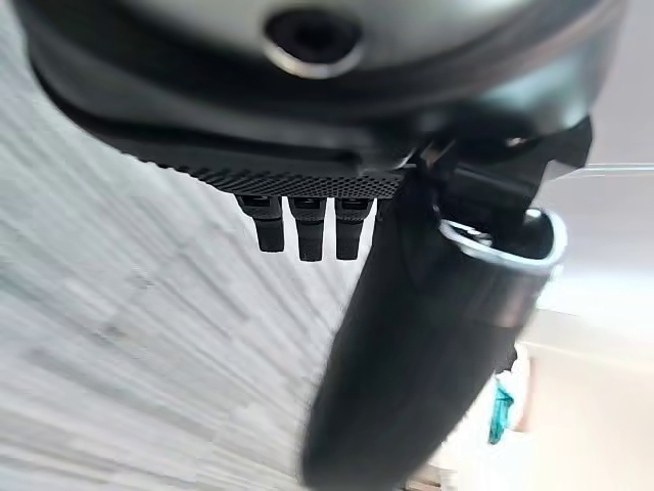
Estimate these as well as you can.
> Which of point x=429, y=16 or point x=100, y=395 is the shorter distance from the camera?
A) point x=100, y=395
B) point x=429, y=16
B
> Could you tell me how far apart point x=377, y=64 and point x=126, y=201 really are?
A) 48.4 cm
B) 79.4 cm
B
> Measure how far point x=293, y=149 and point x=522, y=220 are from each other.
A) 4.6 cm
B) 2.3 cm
A
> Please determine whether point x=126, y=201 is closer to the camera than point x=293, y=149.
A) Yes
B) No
B
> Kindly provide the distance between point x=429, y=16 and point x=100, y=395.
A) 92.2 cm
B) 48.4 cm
A
